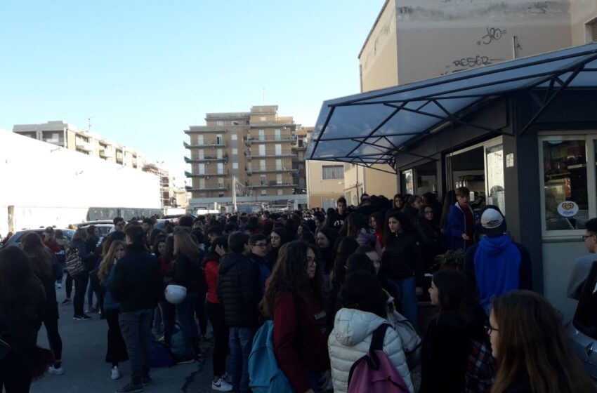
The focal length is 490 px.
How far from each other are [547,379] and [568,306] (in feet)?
20.7

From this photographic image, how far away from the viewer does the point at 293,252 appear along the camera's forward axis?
3701mm

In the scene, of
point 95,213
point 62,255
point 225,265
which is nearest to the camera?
point 225,265

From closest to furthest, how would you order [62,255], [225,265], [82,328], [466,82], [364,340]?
[364,340] < [225,265] < [466,82] < [82,328] < [62,255]

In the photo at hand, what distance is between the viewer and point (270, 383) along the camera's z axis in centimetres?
346

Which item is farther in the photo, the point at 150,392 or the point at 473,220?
the point at 473,220

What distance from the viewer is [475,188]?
12719mm

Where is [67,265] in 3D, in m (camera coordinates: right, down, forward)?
(-4.73, 1.42, 10.05)

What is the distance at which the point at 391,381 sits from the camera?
2715mm

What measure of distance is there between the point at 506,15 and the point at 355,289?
1529 centimetres

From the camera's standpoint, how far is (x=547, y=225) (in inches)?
292

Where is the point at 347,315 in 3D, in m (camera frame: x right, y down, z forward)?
(0.29, 0.72, 2.96)

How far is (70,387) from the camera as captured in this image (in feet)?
20.4

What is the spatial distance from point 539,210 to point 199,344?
18.6 ft

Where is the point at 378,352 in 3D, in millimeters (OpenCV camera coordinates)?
(456, 885, 2779)

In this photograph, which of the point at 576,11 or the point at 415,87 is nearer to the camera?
the point at 415,87

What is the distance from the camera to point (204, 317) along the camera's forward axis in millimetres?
8250

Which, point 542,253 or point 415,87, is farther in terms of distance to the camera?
point 542,253

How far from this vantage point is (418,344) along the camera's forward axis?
10.4ft

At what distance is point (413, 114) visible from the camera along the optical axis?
8.65m

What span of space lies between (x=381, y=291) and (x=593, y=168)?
19.6 ft

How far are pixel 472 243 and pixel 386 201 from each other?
13.0 feet

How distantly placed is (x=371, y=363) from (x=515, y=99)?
573 centimetres
